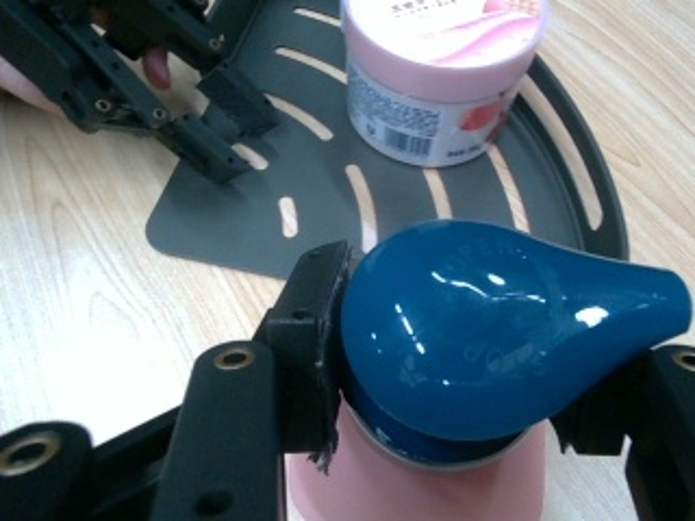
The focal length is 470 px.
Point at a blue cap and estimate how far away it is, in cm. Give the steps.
Position in the image: (491, 326)
Endpoints: (437, 221), (561, 410)
Apparent size = sqrt((561 - 437)^2 + (410 - 221)^2) = 226 px
Actual size: about 3.7 cm
Depth = focal length * actual size / apparent size = 470 * 3.7 / 226 = 7.7 cm
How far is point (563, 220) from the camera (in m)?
0.248
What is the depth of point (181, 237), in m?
0.231
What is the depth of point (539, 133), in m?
0.270
